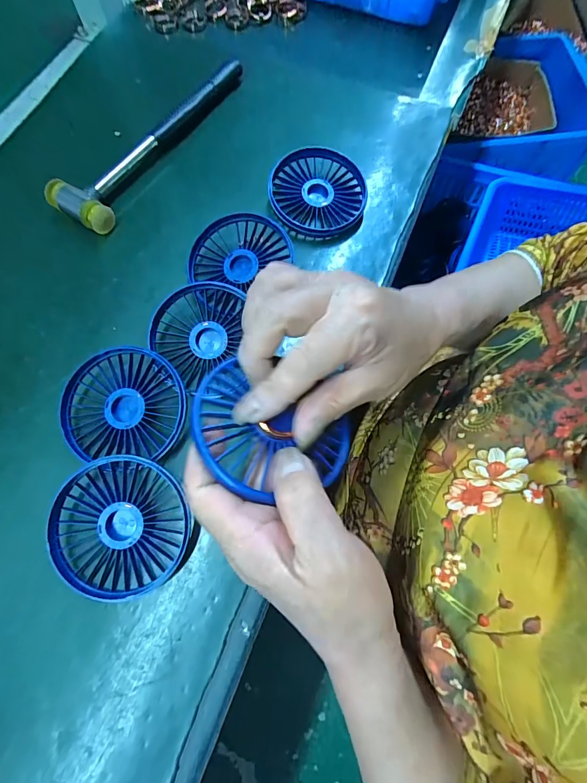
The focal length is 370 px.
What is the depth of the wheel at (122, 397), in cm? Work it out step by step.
Opposite edges: (60, 406), (186, 406)
Real span ≈ 9.2 cm
Span in pixels = 186 − 60 = 126 px
Depth = focal length × real span ÷ span in pixels = 370 × 9.2 ÷ 126 = 27.0 cm
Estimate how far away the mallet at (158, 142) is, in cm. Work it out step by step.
Opposite edges: (46, 200), (243, 71)
Real span ≈ 22.7 cm
Span in pixels = √((243 − 46)² + (200 − 71)²) = 235 px
Depth = focal length × real span ÷ span in pixels = 370 × 22.7 ÷ 235 = 35.7 cm
